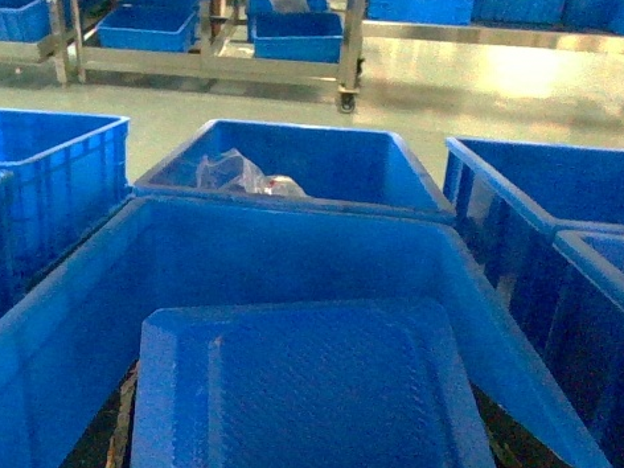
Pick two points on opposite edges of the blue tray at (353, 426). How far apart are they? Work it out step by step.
Physical size ~ 4.4 cm
Opposite edges: (134, 426), (483, 426)
Size in the image = 483 - 134 = 349 px
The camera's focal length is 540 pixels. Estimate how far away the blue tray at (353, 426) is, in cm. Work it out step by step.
Distance = focal length * physical size / size in the image = 540 * 4.4 / 349 = 6.8 cm
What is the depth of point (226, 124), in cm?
99.2
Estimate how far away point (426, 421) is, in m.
0.066
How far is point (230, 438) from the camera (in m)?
0.063
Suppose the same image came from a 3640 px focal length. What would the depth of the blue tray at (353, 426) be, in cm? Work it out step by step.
Distance = focal length * physical size / size in the image = 3640 * 4.4 / 349 = 45.9 cm
